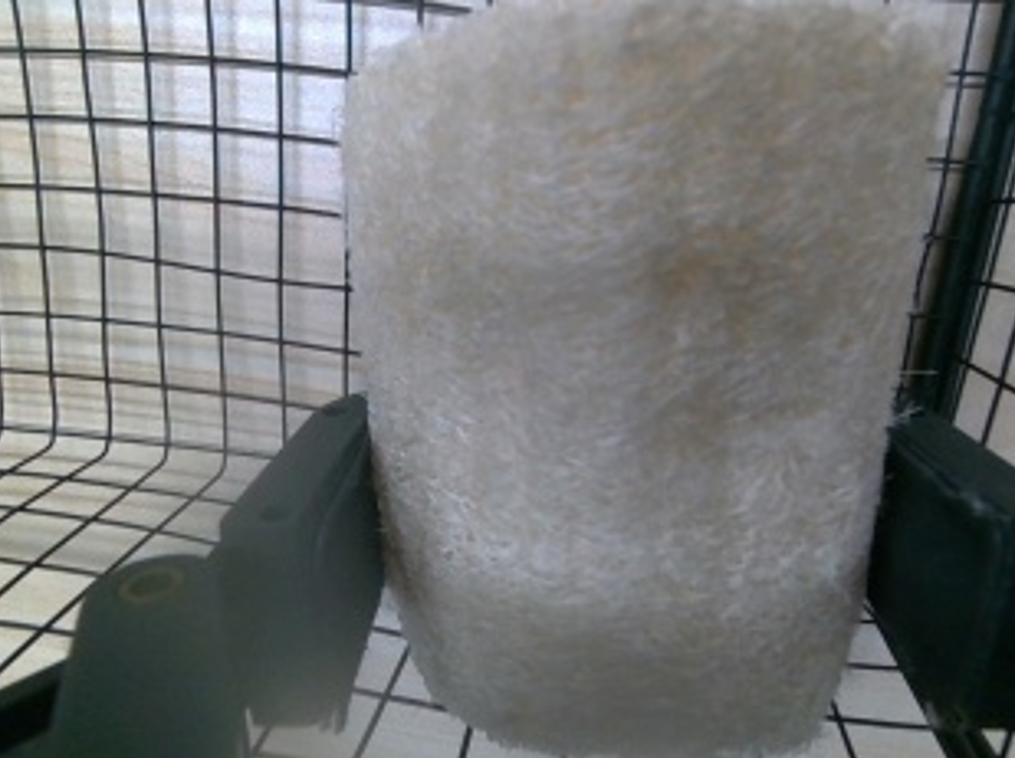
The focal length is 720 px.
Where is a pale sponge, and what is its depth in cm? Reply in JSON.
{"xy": [635, 162], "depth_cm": 5.4}
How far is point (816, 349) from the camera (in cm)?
6.2
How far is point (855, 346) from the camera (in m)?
0.063
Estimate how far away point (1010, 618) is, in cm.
6.8
